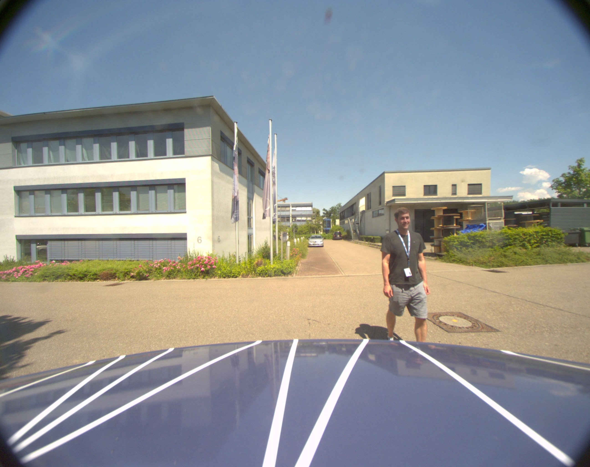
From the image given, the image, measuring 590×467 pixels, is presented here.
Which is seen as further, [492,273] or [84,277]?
[84,277]

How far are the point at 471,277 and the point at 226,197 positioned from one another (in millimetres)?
13253

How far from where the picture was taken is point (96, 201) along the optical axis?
42.7 feet

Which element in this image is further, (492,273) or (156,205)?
(156,205)

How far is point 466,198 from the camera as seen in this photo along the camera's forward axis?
22820 mm

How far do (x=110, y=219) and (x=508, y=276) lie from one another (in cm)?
1985

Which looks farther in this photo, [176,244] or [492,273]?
[176,244]

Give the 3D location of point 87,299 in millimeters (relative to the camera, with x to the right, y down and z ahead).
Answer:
(-6466, 1969, 6435)

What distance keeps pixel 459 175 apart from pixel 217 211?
93.9 feet

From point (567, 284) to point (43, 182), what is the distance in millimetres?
25604

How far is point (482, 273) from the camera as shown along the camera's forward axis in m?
7.80

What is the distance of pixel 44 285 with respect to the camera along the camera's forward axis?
8.85 meters

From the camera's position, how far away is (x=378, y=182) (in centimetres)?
2920

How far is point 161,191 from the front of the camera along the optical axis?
12513 mm

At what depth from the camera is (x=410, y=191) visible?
2610cm

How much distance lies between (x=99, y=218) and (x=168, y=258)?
519 cm

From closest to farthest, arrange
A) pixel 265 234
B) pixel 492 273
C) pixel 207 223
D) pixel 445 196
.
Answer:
pixel 492 273
pixel 207 223
pixel 265 234
pixel 445 196

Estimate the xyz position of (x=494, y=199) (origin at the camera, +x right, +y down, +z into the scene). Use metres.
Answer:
(21.55, -3.95, 22.52)

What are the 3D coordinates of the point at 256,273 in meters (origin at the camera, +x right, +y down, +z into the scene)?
(-1.56, 1.46, 8.14)

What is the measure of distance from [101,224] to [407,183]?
2986cm

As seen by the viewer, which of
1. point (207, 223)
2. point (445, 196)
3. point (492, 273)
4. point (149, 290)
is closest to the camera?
point (149, 290)

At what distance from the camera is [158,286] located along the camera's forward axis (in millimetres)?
7829

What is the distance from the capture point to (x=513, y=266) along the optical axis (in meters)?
8.16
